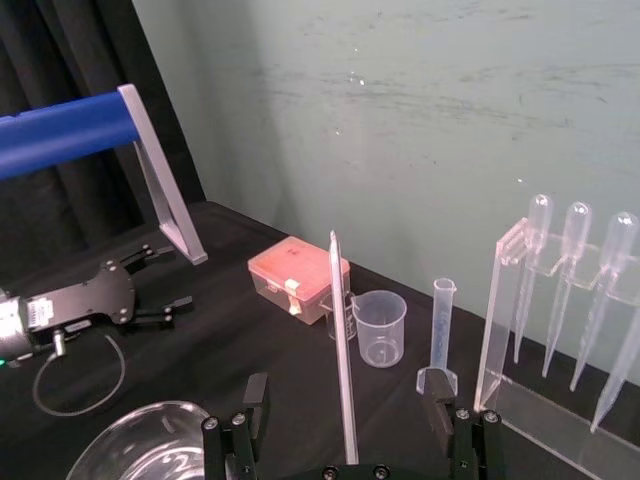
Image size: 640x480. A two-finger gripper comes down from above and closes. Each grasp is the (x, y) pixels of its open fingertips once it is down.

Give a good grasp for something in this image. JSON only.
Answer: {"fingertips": [[345, 329], [416, 326]]}

